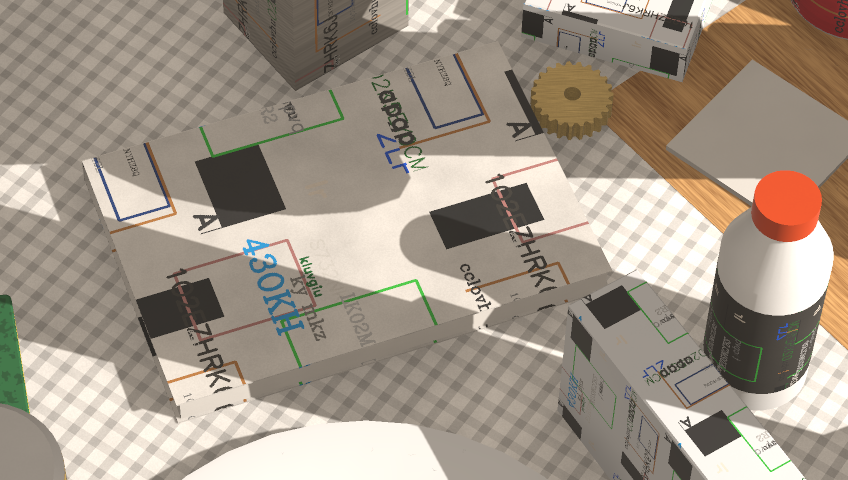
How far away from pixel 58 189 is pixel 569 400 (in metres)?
0.285

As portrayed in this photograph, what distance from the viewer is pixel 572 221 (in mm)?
1446

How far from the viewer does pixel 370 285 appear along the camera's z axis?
1423 millimetres

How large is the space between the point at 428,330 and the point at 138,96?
0.210 meters

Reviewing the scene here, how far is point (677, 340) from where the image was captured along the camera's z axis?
4.322 ft

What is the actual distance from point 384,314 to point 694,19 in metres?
0.234

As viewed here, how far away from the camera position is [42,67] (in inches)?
59.68

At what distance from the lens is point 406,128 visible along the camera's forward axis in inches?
58.14

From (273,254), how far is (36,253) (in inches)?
4.68

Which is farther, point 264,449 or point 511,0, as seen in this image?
point 511,0

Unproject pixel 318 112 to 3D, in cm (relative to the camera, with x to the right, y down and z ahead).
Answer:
(-5.3, -6.4, 148.2)

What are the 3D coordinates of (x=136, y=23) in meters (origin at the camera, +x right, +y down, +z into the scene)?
(-0.150, -0.113, 1.534)

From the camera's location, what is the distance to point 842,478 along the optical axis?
4.545ft

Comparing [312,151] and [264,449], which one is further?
[312,151]

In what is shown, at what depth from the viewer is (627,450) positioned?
4.412 feet

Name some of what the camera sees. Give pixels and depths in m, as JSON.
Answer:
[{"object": "tile", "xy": [762, 134], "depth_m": 1.495}, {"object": "book", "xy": [342, 229], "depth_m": 1.441}]

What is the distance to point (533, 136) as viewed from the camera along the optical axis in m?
1.475

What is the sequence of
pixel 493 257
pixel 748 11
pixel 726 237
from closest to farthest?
pixel 726 237 → pixel 493 257 → pixel 748 11
